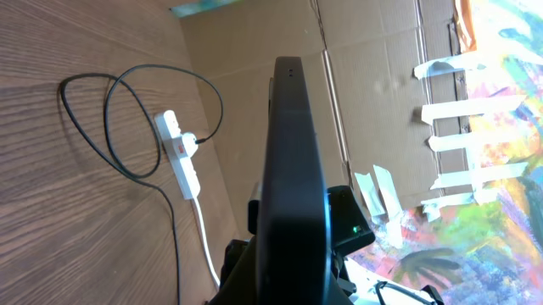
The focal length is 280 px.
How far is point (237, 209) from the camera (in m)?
1.004
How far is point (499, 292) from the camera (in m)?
1.020
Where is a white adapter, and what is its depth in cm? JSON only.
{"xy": [180, 142], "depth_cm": 58.6}
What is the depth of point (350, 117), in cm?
92.9
